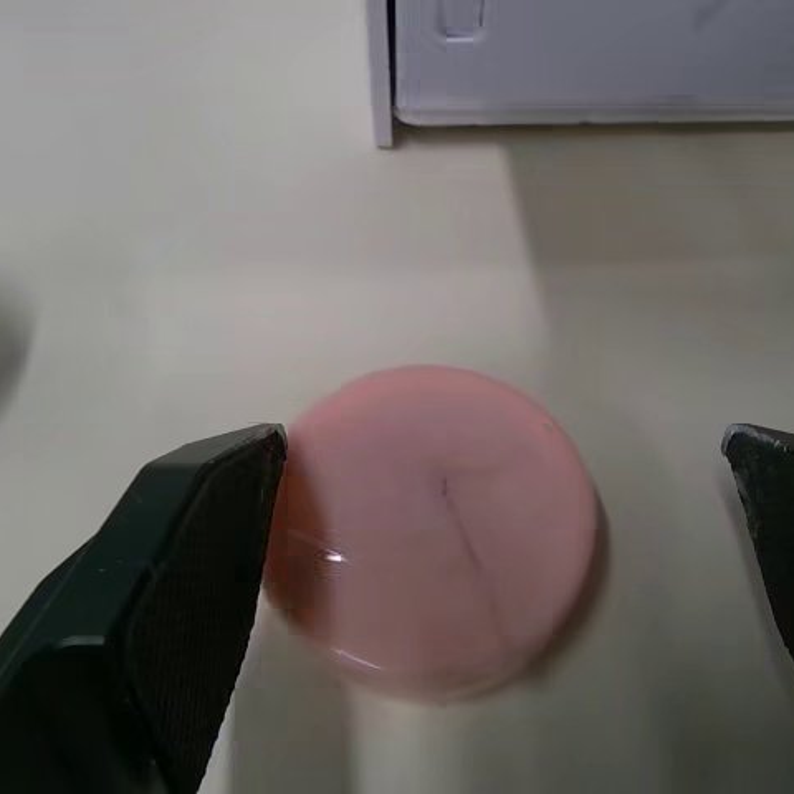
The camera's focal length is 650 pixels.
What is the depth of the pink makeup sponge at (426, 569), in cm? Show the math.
Physical size: about 5.2 cm
Edges: (405, 696), (460, 371)
Size in pixels = sqrt((460 - 405)^2 + (696 - 371)^2) = 330 px
Distance = focal length * physical size / size in pixels = 650 * 5.2 / 330 = 10.2 cm
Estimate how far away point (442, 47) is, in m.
0.16
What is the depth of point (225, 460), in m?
0.08
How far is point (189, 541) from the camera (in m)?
0.07
